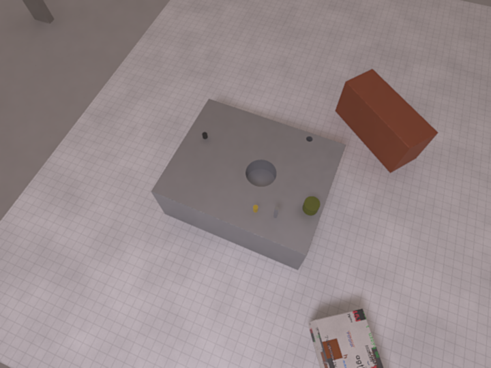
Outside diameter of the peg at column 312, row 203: 0.7 inches
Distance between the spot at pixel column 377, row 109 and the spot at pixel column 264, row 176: 7.3 inches
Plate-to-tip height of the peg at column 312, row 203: 0.6 inches
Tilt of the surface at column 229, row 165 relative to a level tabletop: 0°
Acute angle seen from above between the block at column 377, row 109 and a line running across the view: 60°
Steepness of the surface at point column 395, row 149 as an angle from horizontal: 90°
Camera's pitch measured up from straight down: 27°
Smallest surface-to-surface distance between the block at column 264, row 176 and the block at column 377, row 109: 2.8 inches
